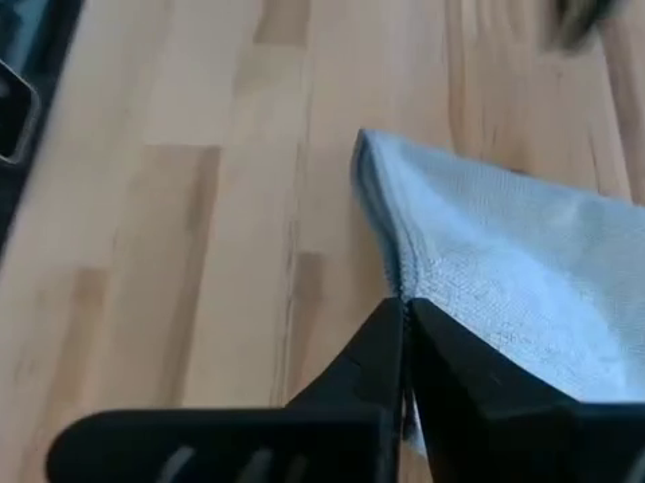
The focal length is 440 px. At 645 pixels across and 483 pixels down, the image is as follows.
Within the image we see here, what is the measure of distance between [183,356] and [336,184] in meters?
0.109

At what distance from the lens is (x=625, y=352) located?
7.44 inches

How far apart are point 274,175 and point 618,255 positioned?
0.177 meters

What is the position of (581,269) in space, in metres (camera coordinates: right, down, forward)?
(0.126, 0.013, 0.201)

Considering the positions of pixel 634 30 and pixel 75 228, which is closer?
pixel 75 228

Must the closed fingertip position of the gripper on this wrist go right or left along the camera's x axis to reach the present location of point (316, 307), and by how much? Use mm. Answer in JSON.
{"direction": "left", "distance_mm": 24}

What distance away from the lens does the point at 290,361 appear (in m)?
0.197

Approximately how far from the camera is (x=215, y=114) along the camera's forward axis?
0.241m

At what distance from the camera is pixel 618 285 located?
0.197 metres

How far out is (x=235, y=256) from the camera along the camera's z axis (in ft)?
0.703

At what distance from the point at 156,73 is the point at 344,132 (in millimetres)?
110

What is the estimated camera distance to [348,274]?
0.209m

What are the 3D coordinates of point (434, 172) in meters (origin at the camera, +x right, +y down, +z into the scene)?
(0.058, -0.035, 0.219)

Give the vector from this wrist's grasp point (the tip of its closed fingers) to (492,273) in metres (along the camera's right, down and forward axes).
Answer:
(0.058, -0.004, 0.091)

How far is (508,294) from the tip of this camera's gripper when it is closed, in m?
0.109

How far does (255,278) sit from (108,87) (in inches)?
5.42

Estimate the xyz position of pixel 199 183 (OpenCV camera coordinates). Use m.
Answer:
(-0.061, -0.030, 0.228)

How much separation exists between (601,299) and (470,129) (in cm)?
11.0

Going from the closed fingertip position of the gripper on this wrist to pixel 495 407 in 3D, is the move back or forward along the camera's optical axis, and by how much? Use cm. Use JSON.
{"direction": "back", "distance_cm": 5.2}

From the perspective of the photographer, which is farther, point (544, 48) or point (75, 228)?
point (544, 48)

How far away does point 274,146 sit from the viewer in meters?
0.233

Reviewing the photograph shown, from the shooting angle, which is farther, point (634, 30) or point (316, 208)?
point (634, 30)

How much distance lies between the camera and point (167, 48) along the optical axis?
257 mm

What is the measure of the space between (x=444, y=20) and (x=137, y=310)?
23.5 centimetres

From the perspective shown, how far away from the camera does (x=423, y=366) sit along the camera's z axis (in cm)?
8.4
